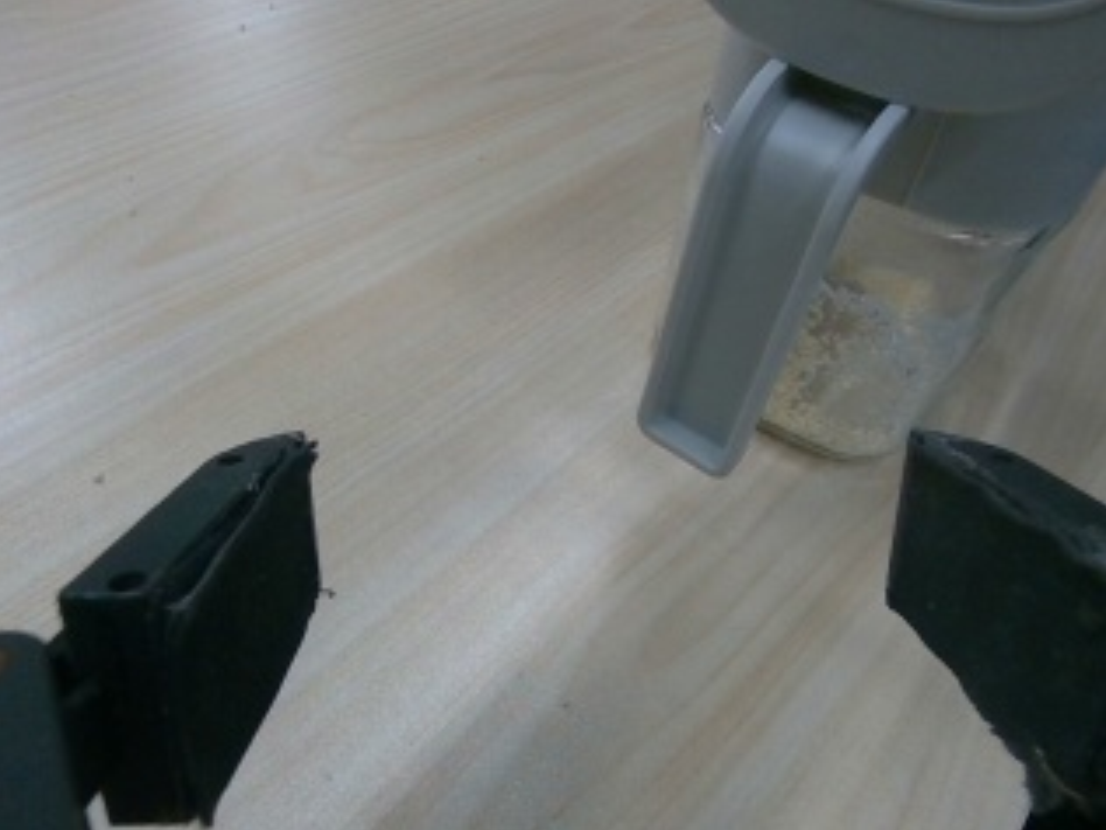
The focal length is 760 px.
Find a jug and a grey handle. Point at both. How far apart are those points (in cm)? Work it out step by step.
Jug: at (918, 127), depth ≈ 12.0 cm
Grey handle: at (806, 138), depth ≈ 11.4 cm
Offset across the image ≈ 2.0 cm
Depth offset = 12.0 - 11.4 = 0.6 cm
Straight-line distance = √(offset across the image² + depth offset²) = √(2.0² + 0.6²) = 2.1 cm
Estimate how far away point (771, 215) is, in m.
0.119
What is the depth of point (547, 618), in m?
0.150
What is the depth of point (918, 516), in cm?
9.2
